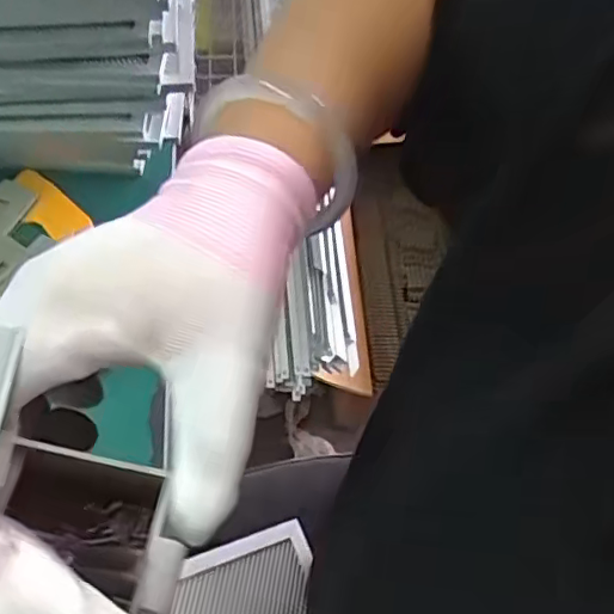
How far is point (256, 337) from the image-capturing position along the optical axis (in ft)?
0.72

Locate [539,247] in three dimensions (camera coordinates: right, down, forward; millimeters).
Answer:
(101, -25, 307)

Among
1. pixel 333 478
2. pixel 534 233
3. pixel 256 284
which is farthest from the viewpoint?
pixel 333 478

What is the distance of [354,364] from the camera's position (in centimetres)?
75.6

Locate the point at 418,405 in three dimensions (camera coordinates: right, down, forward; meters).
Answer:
(0.063, 0.056, 0.384)

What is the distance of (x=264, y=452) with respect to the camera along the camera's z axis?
1.28 m

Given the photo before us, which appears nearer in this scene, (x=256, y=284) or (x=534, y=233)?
(x=256, y=284)

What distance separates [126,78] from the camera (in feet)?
1.65

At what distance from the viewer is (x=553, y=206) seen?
0.29m

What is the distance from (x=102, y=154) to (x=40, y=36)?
0.15 meters

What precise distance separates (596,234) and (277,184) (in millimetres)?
144

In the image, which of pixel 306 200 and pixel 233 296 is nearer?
pixel 233 296

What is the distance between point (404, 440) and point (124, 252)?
0.788ft

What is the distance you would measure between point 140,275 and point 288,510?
0.47 meters

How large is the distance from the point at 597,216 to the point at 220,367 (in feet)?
0.58

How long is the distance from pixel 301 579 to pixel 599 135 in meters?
0.35

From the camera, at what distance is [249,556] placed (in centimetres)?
46.9

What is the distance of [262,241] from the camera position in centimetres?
23.8

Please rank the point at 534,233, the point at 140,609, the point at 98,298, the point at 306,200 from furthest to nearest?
the point at 534,233 → the point at 306,200 → the point at 98,298 → the point at 140,609

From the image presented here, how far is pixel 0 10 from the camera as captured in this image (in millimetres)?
433

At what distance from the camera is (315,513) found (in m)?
0.64

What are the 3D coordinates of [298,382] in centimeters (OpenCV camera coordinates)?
(-1.1, 8.7, 76.1)

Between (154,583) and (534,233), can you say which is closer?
(154,583)
